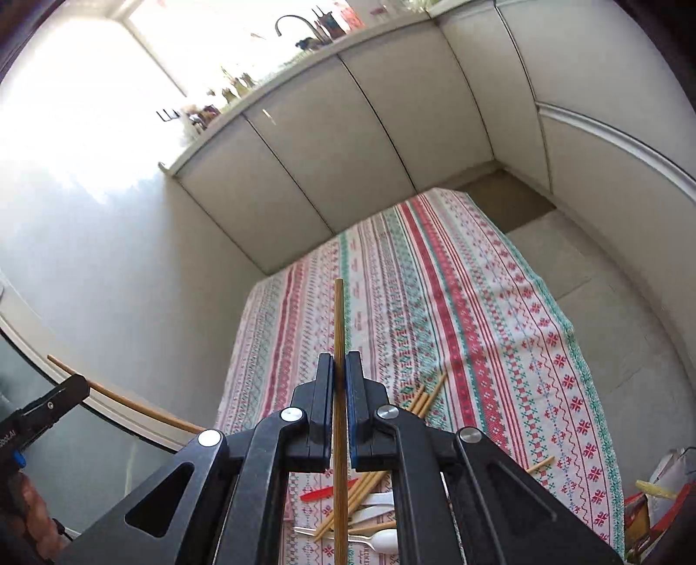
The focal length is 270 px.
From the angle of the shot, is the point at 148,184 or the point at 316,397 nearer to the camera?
the point at 316,397

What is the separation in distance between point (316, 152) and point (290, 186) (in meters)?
0.174

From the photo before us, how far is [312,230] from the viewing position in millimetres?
1138

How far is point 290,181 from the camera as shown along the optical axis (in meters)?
0.974

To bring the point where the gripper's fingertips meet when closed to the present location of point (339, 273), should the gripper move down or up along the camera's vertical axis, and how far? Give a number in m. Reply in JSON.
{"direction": "up", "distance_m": 0.077}

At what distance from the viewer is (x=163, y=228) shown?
0.778m

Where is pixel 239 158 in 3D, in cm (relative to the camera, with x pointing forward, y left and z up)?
(88.5, 38.9, 52.2)

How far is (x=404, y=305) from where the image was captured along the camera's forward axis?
409mm

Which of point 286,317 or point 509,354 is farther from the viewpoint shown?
point 286,317

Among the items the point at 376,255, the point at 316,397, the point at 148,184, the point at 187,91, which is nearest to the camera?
the point at 316,397

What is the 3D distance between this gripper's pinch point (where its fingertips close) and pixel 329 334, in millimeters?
331

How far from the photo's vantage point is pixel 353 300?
18.91 inches

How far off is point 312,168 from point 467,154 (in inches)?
25.35

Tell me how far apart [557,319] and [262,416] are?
463 millimetres

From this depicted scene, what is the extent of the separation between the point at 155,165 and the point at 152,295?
0.579 metres

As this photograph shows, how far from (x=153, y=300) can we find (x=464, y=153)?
1.245 m

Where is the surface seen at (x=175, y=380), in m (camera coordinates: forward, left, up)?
(0.617, 0.462, -0.246)

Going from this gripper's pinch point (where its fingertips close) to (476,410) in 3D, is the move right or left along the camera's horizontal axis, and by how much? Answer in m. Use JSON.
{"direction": "right", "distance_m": 0.152}

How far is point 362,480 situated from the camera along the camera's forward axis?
0.256m

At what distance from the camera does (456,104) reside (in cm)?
75.9

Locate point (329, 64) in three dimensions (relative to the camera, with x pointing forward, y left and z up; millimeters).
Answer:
(665, 34, 787)

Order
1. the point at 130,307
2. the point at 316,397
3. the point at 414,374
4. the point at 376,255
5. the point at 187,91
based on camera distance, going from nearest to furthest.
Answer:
the point at 316,397 → the point at 414,374 → the point at 376,255 → the point at 130,307 → the point at 187,91

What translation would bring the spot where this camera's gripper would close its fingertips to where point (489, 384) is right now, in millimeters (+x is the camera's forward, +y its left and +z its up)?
(130, -171, -69)

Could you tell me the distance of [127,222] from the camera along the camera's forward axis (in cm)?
62.8

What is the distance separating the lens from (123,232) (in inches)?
23.89

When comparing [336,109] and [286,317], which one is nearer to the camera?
[286,317]

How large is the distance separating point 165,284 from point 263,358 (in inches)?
18.87
